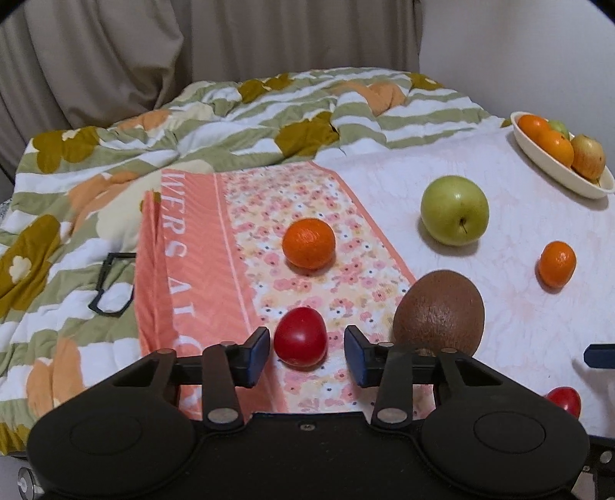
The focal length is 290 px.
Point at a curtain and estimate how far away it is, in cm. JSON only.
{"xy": [192, 39], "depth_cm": 81.7}
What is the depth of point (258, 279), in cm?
19.9
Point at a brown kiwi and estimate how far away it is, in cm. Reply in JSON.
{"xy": [439, 312], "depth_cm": 13.5}
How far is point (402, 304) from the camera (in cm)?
14.7
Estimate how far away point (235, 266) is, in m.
0.207
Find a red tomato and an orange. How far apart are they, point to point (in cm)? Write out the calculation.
Red tomato: at (300, 337), depth ≈ 14.8 cm
Orange: at (308, 243), depth ≈ 18.4 cm
Difference across the image ≈ 5.2 cm
Depth difference = 18.4 − 14.8 = 3.6 cm
Straight-line distance = √(difference across the image² + depth difference²) = √(5.2² + 3.6²) = 6.3 cm
